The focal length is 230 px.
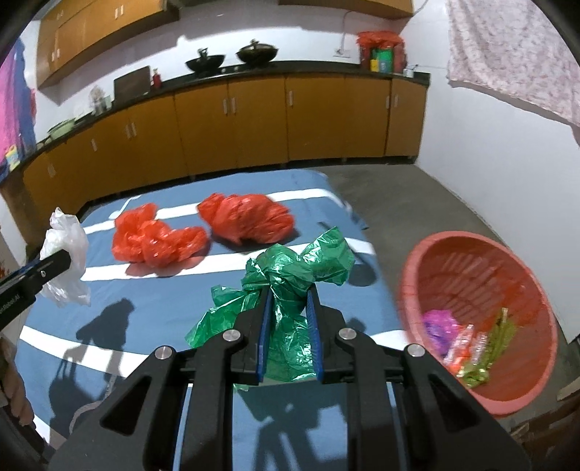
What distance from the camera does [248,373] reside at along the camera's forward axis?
61mm

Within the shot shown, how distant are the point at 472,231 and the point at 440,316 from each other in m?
1.202

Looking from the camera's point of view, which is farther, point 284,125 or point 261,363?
point 284,125

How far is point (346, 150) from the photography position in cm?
160.5

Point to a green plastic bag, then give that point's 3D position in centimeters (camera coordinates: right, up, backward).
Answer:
[294,275], at (0.2, -1.9, -10.7)

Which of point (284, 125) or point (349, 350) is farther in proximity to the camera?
point (284, 125)

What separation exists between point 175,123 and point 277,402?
5.360ft

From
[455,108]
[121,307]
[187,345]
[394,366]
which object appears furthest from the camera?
[455,108]

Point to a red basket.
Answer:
(476, 319)

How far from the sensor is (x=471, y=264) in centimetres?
28.5

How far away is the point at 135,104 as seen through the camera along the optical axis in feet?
3.550

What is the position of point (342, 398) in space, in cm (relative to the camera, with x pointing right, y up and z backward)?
(3.9, -12.1, -13.1)

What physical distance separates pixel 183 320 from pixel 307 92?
5.020 ft

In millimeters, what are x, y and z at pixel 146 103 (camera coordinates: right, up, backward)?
(-984, 902, -1104)

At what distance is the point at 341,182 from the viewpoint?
147.3 centimetres

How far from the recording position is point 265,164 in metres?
1.595

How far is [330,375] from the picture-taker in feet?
0.201

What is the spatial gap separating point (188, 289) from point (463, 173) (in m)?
1.733

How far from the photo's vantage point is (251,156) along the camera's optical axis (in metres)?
1.536
